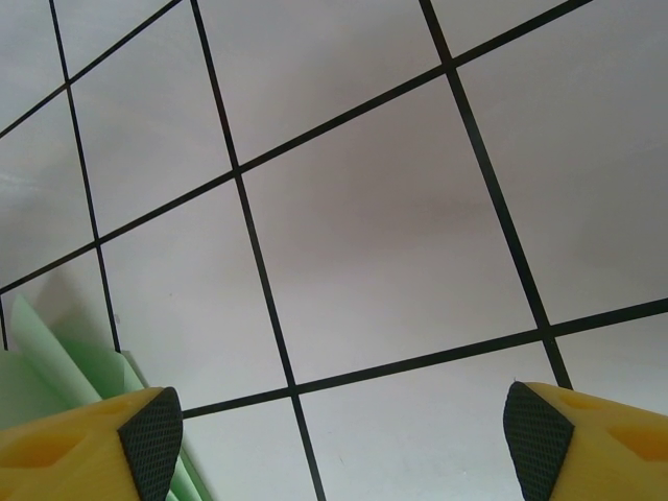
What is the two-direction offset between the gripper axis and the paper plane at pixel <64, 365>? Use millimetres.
The gripper should go 157 mm to the left and 89 mm down.

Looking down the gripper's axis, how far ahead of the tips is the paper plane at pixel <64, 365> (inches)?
4.5 in in the pointing direction.

